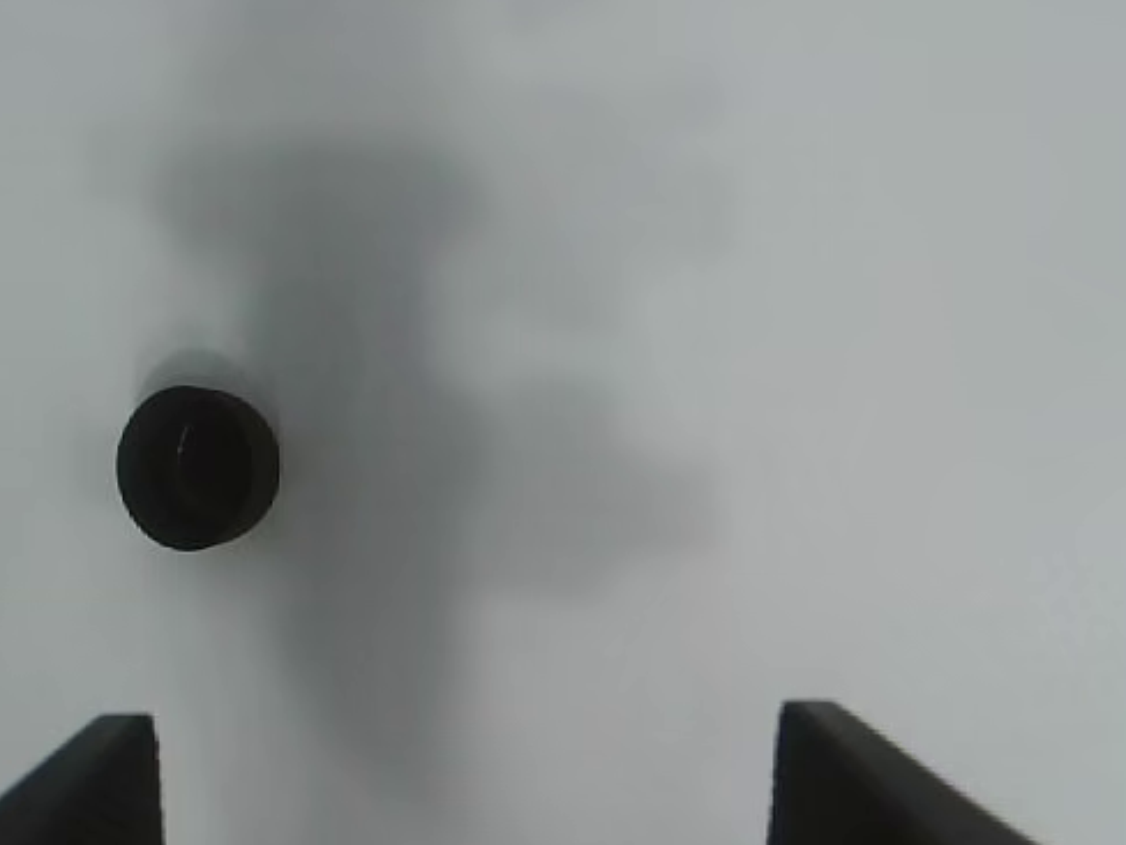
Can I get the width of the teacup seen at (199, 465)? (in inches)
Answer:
1.8
